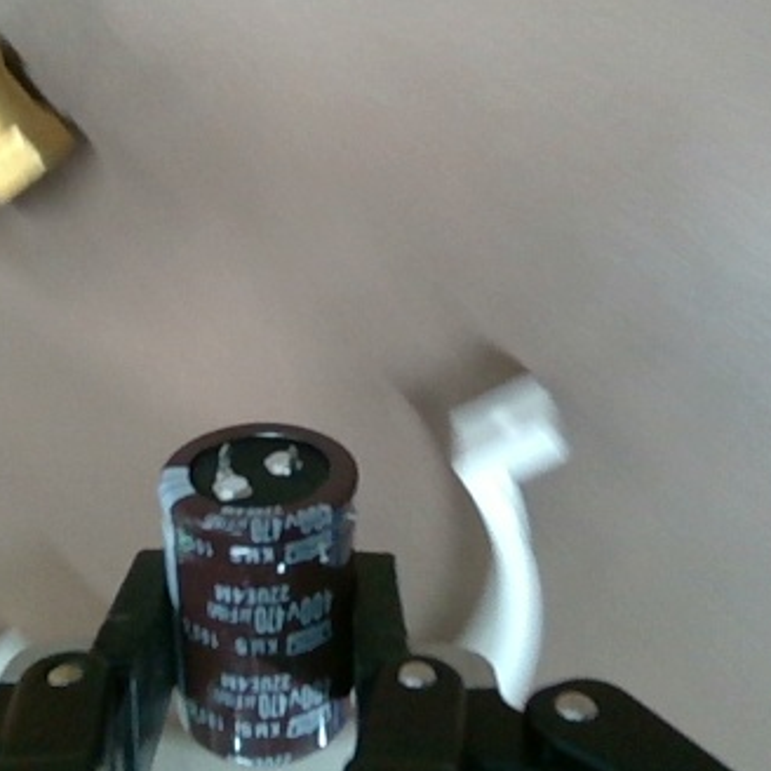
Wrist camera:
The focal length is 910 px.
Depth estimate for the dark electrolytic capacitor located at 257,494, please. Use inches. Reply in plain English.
From where the picture was taken, the dark electrolytic capacitor located at 257,494 is about 5.4 in away.
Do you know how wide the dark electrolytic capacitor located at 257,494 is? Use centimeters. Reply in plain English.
Width-wise, the dark electrolytic capacitor located at 257,494 comes in at 2.8 cm.
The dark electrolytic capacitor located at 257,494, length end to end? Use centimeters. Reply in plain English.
Lengthwise, the dark electrolytic capacitor located at 257,494 comes in at around 5.4 cm.
